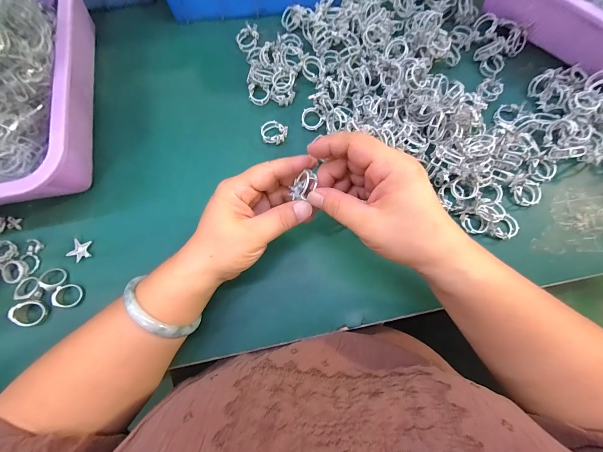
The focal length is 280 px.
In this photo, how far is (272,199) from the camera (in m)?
0.254

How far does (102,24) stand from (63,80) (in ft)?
0.623

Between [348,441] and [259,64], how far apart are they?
37.3 cm

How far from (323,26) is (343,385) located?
0.380 metres

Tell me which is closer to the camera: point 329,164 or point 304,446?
point 304,446

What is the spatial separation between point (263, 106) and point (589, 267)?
15.31 inches

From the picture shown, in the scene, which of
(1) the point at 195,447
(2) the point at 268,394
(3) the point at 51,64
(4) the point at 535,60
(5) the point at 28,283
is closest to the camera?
(1) the point at 195,447

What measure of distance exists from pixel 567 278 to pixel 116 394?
419 millimetres

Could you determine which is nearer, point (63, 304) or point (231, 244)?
point (231, 244)

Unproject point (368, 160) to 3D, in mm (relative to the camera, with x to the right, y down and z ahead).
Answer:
(45, -45, 188)

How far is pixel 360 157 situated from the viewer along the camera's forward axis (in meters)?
0.189

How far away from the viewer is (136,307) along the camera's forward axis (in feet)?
0.717

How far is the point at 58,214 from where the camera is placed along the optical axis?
1.005 feet

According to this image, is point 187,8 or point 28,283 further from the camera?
point 187,8

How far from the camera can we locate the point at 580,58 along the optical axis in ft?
1.031

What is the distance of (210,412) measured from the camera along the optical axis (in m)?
0.163

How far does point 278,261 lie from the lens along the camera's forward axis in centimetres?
29.3

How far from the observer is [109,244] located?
0.303 metres

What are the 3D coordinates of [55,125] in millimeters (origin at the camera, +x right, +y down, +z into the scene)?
(-218, -89, 245)

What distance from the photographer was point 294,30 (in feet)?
1.177

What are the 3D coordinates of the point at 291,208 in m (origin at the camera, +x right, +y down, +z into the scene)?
(-0.008, -0.014, 0.219)

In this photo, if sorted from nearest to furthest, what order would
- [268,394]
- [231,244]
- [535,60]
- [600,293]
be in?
[268,394], [231,244], [535,60], [600,293]

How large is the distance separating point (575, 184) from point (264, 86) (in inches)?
14.45
